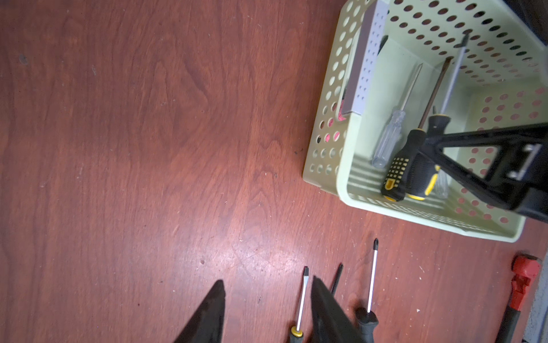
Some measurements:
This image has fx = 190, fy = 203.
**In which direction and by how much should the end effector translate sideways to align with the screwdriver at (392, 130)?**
right by 16.4 cm

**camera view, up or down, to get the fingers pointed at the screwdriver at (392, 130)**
up

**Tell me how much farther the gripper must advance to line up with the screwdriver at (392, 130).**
19.2 cm

